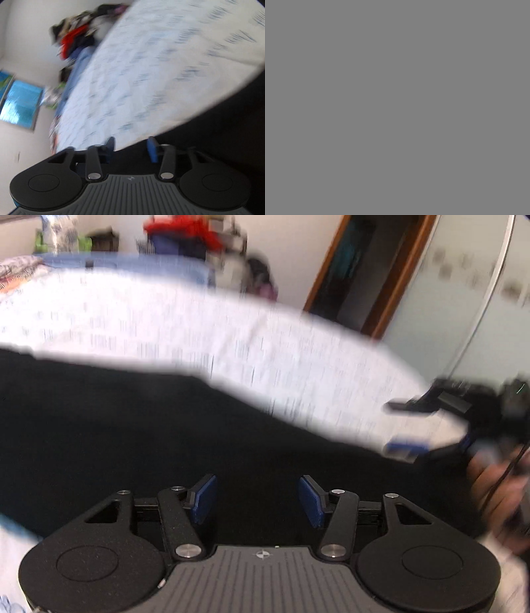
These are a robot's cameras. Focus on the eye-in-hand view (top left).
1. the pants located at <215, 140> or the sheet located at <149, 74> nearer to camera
The pants.
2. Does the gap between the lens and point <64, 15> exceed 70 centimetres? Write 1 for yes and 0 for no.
1
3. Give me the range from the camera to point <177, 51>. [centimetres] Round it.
Roughly 16 centimetres.
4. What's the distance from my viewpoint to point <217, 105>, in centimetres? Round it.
Roughly 10 centimetres.
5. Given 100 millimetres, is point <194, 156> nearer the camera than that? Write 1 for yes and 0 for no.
1
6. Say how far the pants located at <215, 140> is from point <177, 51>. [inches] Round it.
Roughly 5 inches.
